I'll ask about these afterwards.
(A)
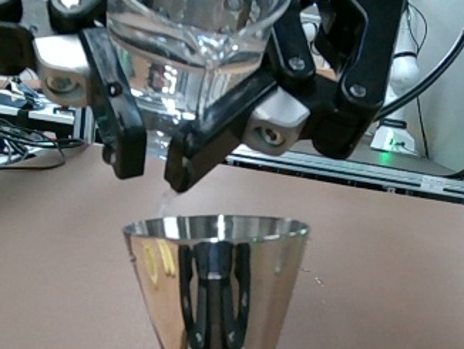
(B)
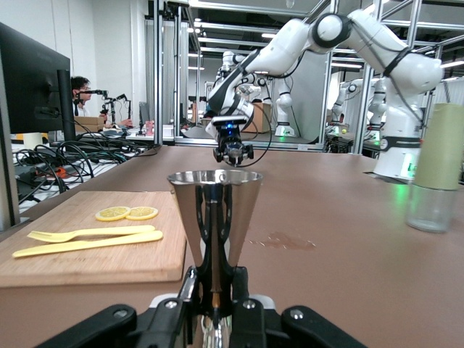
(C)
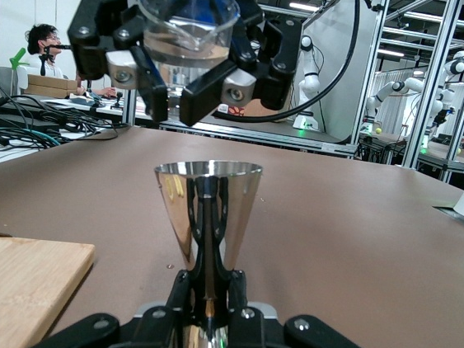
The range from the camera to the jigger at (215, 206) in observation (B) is 117 millimeters.
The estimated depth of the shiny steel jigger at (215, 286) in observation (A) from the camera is 117 millimeters.
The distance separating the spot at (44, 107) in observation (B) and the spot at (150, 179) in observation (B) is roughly 570 millimeters.
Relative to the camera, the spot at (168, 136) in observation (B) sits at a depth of 2272 millimeters.
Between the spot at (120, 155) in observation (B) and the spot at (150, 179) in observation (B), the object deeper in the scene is the spot at (120, 155) in observation (B).
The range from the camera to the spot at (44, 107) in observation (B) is 1031 millimeters.
